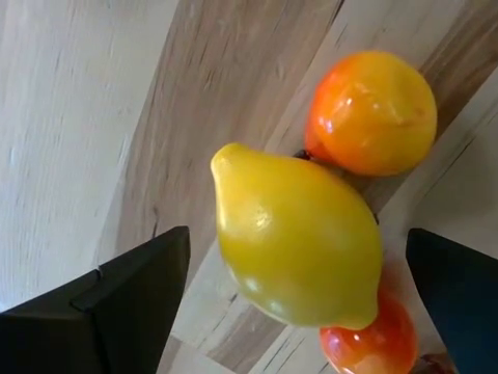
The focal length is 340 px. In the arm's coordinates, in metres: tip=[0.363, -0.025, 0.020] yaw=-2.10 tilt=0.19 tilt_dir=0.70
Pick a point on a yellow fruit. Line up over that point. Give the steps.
Yellow fruit: at (299, 235)
Going straight down, the gripper lands at: (298, 248)
Error right in the image ≈ 0.002 m
Error up in the image ≈ 0.015 m
Image right, in the arm's axes = (cos(yaw), sin(yaw)) = (cos(-2.10), sin(-2.10)) = (-0.505, -0.863)
Image up, in the arm's axes = (-sin(yaw), cos(yaw)) = (0.863, -0.505)
Move = error right × image right + error up × image up = 0.002 × (-0.505, -0.863) + 0.015 × (0.863, -0.505) = (0.012, -0.009) m
New position = tip + move = (0.363, -0.025) + (0.012, -0.009) = (0.375, -0.034) m
Distance to move = √(0.012² + (-0.009)²) = 0.015 m
Lined up before moving (within 0.02 m)? 0.015 < 0.02, so yes
